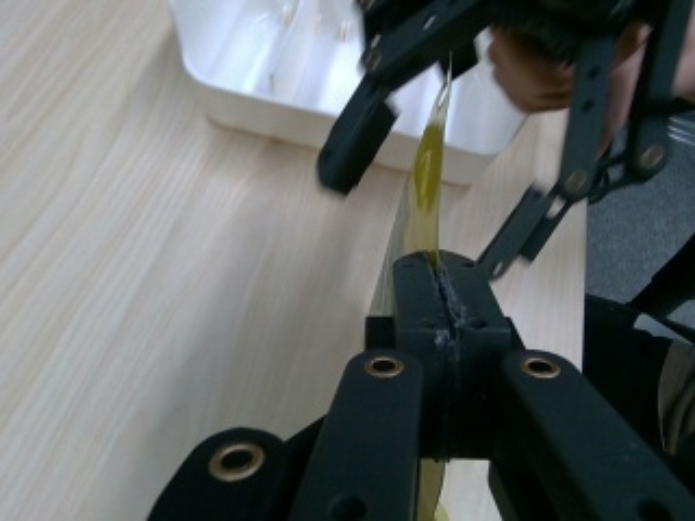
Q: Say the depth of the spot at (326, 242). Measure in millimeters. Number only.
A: 327
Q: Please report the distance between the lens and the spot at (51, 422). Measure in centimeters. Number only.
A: 26.4
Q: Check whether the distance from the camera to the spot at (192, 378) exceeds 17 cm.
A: yes
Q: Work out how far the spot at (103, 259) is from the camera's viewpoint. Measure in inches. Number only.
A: 12.0
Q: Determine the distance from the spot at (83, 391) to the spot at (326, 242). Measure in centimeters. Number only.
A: 16.6
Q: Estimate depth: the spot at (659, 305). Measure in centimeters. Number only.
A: 56.9
